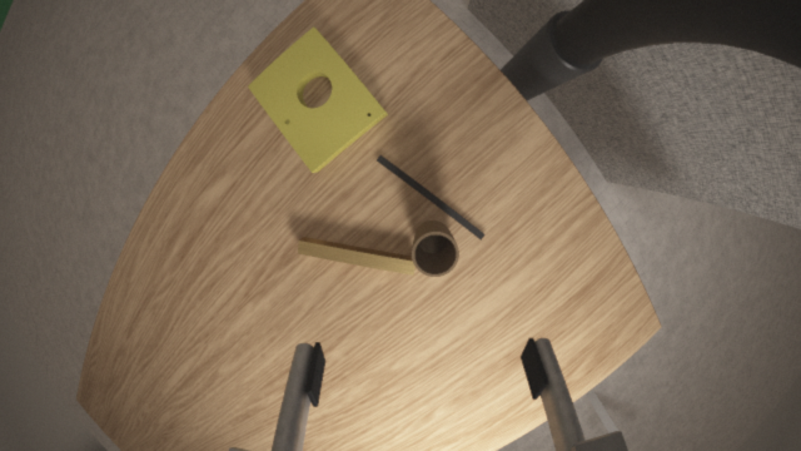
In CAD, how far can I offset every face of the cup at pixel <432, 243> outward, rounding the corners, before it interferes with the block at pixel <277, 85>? ~13.5 centimetres.
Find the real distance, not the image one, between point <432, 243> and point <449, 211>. ~4.8 centimetres.
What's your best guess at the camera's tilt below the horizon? ~77°.
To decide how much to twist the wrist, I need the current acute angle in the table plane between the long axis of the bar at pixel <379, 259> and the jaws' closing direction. ~9°.
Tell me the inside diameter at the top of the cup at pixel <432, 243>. ~4.5 centimetres.
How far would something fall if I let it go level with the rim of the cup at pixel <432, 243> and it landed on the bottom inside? ~7.0 centimetres.
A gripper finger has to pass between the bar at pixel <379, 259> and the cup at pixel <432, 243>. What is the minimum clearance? ~0.9 centimetres.
